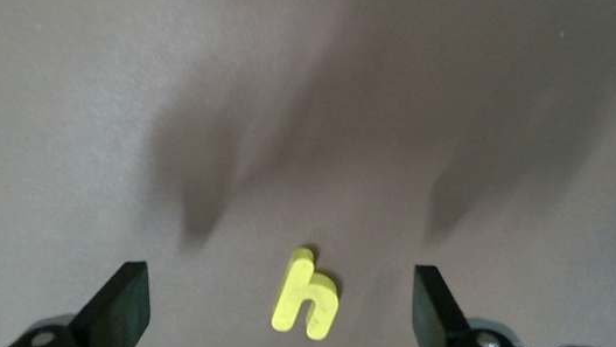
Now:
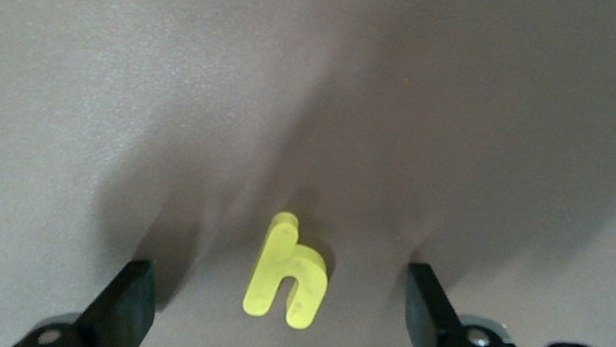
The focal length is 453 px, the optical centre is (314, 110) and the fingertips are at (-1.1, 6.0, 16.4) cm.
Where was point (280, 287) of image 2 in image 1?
[301, 308]
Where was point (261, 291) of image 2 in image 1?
[286, 311]
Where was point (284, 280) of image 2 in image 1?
[303, 303]
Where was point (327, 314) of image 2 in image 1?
[339, 326]
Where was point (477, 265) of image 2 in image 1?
[470, 267]
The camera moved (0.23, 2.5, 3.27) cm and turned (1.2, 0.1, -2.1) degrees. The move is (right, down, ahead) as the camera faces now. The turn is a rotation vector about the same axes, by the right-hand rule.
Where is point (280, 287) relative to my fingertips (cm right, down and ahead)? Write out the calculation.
Same point in image 1: (301, 308)
Lens distortion: small
Without the rotation = (301, 308) rotated by (-1.2, -0.1, 2.1) degrees = (293, 319)
Parallax in y = 319 − 287 = 32 px
Pixels from centre = 319 − 110 = 209 px
Depth = (focal length × move down − pixels from centre × move ahead) ÷ parallax = (453 × 2.5 − 209 × 3.27) ÷ 32 = (1132.5 − 683.43) ÷ 32 = 449.07 ÷ 32 = 14.0 cm
Right of the camera = (x − centre x) × depth ÷ focal length = (280 − 314) × 14.0 ÷ 453 = -1.1 cm
Down from the camera = (y − centre y) × depth ÷ focal length = (287 − 110) × 14.0 ÷ 453 = 5.5 cm
From the fingertips = (right, down, depth) − fingertips = (-1.1, 5.5, 14.0) − (-1.1, 6.0, 16.4) = (0.0, -0.5, -2.4) cm
Between the fingers? yes
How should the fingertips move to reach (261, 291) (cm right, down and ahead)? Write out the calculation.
Same point in image 1: (286, 311)
Lens distortion: small
Without the rotation = (286, 311) rotated by (-1.2, -0.1, 2.1) degrees = (277, 321)
Parallax in y = 321 − 291 = 30 px
Pixels from centre = 321 − 110 = 211 px
Depth = (focal length × move down − pixels from centre × move ahead) ÷ parallax = (453 × 2.5 − 211 × 3.27) ÷ 30 = (1132.5 − 689.97) ÷ 30 = 442.53 ÷ 30 = 14.8 cm
Right of the camera = (x − centre x) × depth ÷ focal length = (261 − 314) × 14.8 ÷ 453 = -1.7 cm
Down from the camera = (y − centre y) × depth ÷ focal length = (291 − 110) × 14.8 ÷ 453 = 5.9 cm
From the fingertips = (right, down, depth) − fingertips = (-1.7, 5.9, 14.8) − (-1.1, 6.0, 16.4) = (-0.6, -0.1, -1.6) cm
Between the fingers? yes
